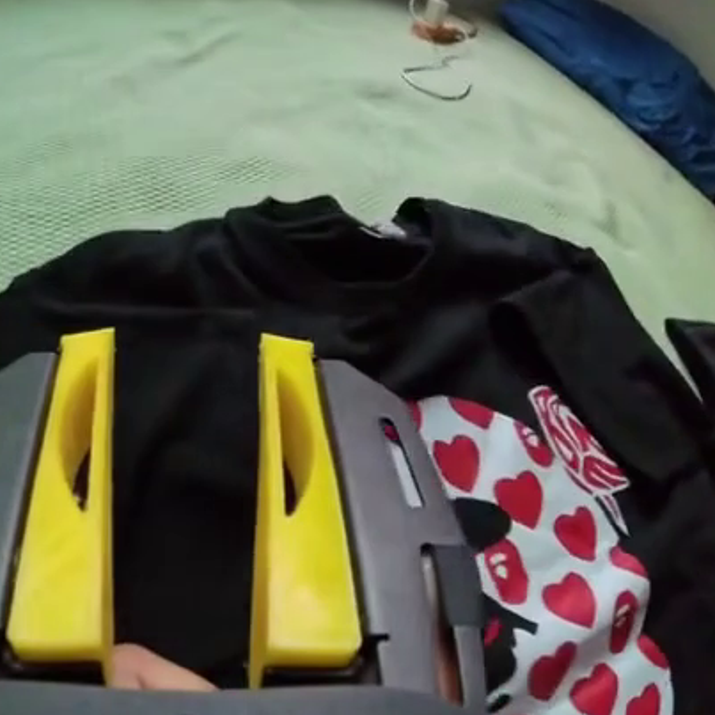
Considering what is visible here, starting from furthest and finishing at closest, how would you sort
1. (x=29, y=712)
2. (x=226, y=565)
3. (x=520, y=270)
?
(x=520, y=270), (x=226, y=565), (x=29, y=712)

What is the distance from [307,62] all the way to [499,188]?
0.383 m

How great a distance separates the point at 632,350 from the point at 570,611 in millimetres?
273

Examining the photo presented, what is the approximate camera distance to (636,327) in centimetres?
50.0

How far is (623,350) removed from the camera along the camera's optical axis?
1.568 feet

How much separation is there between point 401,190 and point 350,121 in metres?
0.165

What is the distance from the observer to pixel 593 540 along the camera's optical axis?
35.6 centimetres

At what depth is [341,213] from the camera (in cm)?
40.1

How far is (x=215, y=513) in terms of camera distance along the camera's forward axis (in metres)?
0.259

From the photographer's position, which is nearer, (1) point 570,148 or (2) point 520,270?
(2) point 520,270

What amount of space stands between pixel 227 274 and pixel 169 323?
6.6 centimetres

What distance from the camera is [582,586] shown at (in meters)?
0.325

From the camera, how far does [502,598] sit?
0.999 feet

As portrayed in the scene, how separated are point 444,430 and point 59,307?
279 millimetres

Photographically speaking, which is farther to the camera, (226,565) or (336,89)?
(336,89)

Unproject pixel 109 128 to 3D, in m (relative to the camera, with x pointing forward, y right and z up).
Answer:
(0.453, -0.252, 0.253)

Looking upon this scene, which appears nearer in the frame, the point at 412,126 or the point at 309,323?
the point at 309,323

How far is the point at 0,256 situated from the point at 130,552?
25.1 centimetres

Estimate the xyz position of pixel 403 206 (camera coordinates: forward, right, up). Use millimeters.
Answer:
(492, 50, 148)

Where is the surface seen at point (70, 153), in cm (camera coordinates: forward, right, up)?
(40.6, -26.9, 20.7)

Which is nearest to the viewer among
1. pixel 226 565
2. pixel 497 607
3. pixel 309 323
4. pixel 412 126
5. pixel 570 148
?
pixel 226 565

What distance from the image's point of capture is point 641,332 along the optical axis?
496 millimetres

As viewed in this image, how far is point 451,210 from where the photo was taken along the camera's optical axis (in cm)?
48.1
